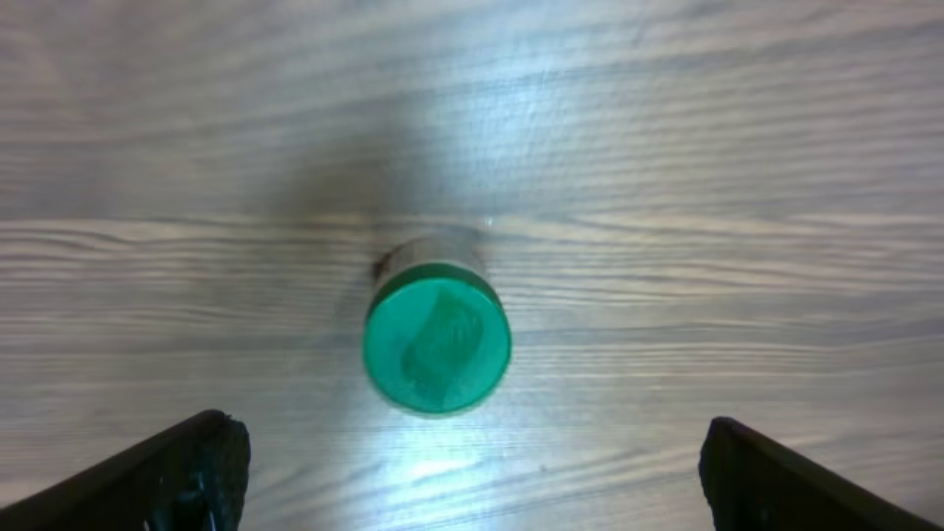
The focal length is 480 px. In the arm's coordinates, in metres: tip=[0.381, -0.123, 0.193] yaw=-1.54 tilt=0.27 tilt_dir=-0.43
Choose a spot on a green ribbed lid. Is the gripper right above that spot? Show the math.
Green ribbed lid: pixel (437, 338)
Spot straight below the gripper: (439, 290)
Gap right in the picture ≈ -0.002 m
Gap up in the picture ≈ -0.022 m
Picture right, in the arm's axes = (cos(yaw), sin(yaw)) = (cos(-1.54), sin(-1.54)) = (0.031, -1.000)
Picture up, in the arm's axes = (-sin(yaw), cos(yaw)) = (1.000, 0.031)
Move = gap right × picture right + gap up × picture up = -0.002 × (0.031, -1.000) + (-0.022) × (1.000, 0.031) = (-0.022, 0.001) m
Goal = tip + move = (0.381, -0.123) + (-0.022, 0.001) = (0.359, -0.122) m
Length of the move = √((-0.022)² + 0.001²) = 0.022 m
Lined up (within 0.02 m)? 0.022 ≥ 0.02, so no
